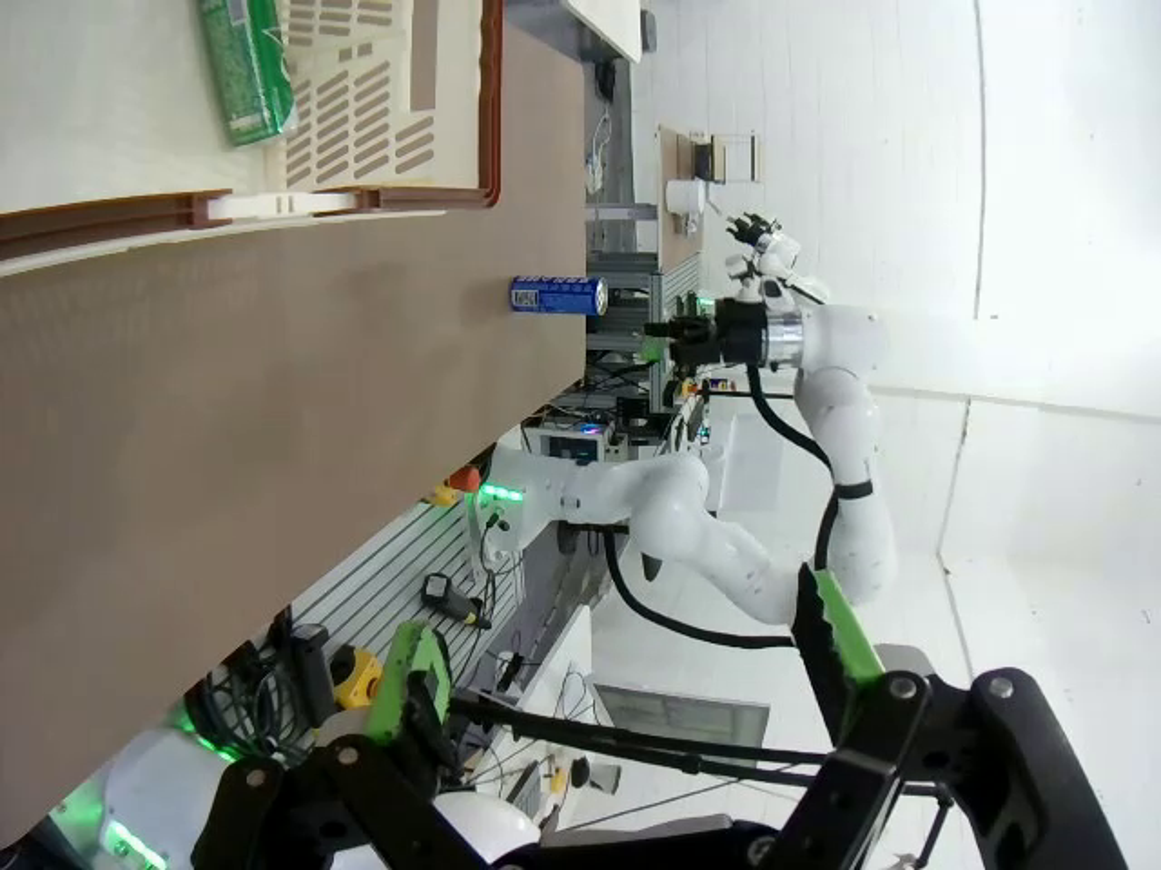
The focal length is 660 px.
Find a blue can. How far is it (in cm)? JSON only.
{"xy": [557, 294], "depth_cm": 91.4}
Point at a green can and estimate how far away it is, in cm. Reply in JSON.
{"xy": [245, 62], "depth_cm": 35.1}
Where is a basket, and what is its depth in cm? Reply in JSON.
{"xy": [273, 200], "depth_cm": 22.3}
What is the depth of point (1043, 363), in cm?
382.9
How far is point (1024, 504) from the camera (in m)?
4.225
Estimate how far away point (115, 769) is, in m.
0.444
